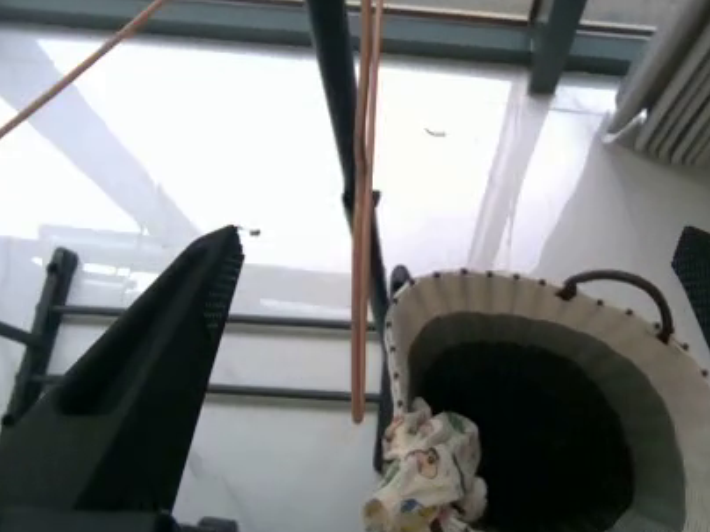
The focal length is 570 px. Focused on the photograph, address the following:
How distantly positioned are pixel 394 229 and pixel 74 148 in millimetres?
763

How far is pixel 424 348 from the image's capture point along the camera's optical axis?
0.90 metres

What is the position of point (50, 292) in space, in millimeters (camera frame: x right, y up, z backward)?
(-614, -53, -1214)

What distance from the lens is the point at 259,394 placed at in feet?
3.74

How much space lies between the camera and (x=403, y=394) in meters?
0.71

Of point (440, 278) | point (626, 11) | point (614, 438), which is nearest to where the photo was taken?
point (440, 278)

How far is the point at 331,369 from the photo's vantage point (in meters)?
1.15

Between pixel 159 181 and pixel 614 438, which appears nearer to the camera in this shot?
pixel 614 438

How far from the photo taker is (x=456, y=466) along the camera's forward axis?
0.68 m

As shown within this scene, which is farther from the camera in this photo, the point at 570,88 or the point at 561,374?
the point at 570,88

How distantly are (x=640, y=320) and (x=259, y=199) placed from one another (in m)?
0.86

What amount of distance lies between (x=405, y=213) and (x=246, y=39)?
0.60 metres

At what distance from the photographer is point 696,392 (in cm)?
67.7

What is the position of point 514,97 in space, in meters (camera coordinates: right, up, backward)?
(0.375, 0.397, -1.300)

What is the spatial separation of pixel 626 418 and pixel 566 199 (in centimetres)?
50.8

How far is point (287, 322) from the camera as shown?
1166 mm

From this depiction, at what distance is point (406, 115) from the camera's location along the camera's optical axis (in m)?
1.32

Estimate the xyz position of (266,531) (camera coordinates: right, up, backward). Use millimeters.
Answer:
(-159, -484, -1059)

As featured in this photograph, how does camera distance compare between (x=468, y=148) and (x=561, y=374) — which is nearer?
(x=561, y=374)

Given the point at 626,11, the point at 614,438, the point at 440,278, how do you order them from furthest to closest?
the point at 626,11
the point at 614,438
the point at 440,278

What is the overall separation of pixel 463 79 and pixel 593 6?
32.8 cm

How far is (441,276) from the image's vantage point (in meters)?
0.74

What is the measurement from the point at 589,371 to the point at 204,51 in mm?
1146
